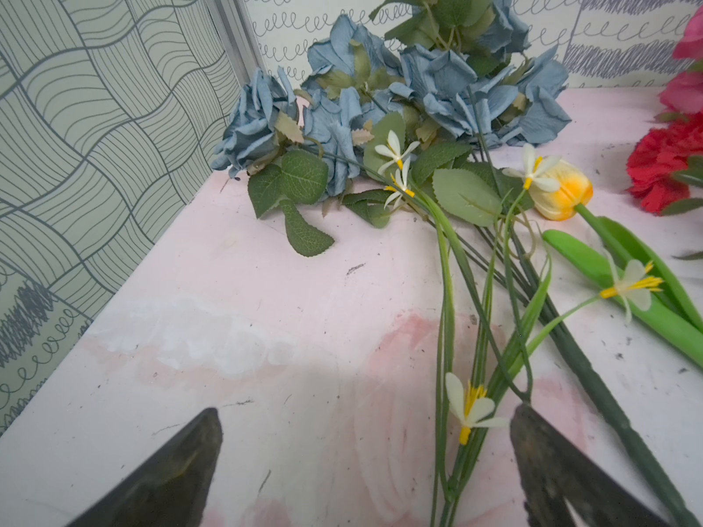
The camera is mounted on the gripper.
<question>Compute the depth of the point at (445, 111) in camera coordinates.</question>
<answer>about 7.6 in</answer>
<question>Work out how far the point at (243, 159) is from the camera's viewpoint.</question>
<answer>about 7.8 in</answer>
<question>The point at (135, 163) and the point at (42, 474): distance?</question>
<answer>about 9.3 in</answer>
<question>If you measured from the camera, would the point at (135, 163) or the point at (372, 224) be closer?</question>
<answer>the point at (372, 224)</answer>
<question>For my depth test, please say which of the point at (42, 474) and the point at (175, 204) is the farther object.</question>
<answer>the point at (175, 204)</answer>
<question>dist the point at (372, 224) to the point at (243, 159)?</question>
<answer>about 3.8 in</answer>
